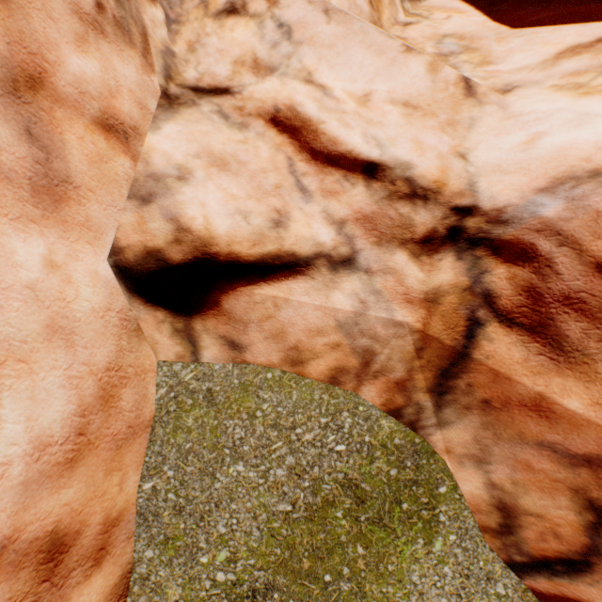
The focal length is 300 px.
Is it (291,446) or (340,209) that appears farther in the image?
(340,209)

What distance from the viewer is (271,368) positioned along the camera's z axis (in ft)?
9.82

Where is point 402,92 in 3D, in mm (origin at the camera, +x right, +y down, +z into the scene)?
(1224, -2523, 3645)

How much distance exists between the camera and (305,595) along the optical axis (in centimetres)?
262

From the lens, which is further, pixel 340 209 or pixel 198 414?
pixel 340 209

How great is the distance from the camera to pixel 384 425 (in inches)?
114

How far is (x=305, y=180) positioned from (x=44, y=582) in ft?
13.1

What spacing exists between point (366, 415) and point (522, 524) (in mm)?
1612

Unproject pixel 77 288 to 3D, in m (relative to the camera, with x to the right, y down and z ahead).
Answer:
(-1.85, -0.11, 2.49)

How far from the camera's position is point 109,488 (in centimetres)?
245

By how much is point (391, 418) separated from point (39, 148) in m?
3.90

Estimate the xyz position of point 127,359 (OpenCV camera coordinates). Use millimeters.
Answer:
(-1586, 537, 2750)

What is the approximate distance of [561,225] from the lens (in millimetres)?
2502

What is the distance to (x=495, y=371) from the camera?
251cm

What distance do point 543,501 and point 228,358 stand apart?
9.92ft

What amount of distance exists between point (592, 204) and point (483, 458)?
2.34 meters

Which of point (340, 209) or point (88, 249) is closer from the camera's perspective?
point (88, 249)

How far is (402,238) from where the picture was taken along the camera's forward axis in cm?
305

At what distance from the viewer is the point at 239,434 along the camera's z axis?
2787 mm

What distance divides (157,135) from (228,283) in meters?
2.27

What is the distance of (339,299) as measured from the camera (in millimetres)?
2818
